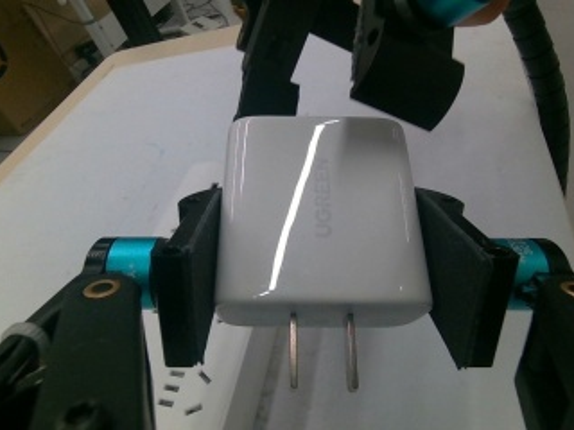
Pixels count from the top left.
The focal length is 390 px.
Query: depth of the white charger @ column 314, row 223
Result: Its depth is about 9.6 centimetres.
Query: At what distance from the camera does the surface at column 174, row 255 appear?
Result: Estimated at 7.4 centimetres.
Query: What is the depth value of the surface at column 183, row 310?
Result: Roughly 7.8 centimetres.
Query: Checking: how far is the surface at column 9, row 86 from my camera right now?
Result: Roughly 237.4 centimetres.
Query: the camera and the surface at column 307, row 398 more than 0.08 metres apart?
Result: yep
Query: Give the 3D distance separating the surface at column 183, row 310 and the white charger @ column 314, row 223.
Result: The distance is about 3.8 centimetres.
